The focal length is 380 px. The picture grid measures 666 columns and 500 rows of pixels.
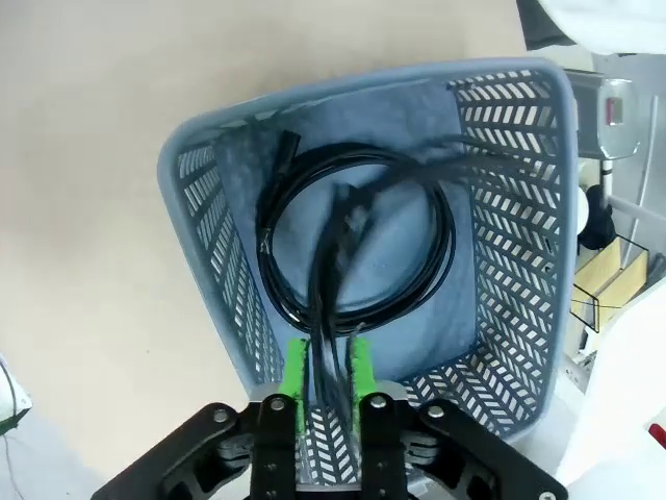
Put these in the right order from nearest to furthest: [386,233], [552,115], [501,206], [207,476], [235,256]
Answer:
[207,476] → [552,115] → [235,256] → [501,206] → [386,233]

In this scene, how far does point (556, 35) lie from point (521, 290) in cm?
27.4

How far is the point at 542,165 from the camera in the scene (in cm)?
21.2

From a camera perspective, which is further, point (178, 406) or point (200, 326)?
point (178, 406)

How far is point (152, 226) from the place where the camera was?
0.272 m

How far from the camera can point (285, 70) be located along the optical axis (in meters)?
0.251

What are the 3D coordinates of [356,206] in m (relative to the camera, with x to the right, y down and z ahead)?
(0.018, -0.040, 0.292)

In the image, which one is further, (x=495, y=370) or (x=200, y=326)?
(x=495, y=370)

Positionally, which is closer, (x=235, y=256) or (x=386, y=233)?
(x=235, y=256)

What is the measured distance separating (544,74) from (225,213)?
22.3cm

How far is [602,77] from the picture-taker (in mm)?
815

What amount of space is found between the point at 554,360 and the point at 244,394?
28.7 cm

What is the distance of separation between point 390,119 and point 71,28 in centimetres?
26.6

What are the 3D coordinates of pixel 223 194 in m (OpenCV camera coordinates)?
(-0.079, -0.046, 0.261)

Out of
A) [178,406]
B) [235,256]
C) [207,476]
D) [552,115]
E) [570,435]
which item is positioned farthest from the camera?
[570,435]

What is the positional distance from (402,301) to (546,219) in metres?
0.148

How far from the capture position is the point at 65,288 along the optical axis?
0.271 m

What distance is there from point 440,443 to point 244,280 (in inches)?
7.59

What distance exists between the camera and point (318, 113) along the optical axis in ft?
0.868

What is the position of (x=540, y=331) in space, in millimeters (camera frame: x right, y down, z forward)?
(167, 59, 267)

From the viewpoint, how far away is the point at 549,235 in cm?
22.7

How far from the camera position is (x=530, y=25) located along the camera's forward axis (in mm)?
292

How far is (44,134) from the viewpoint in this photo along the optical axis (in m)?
0.222
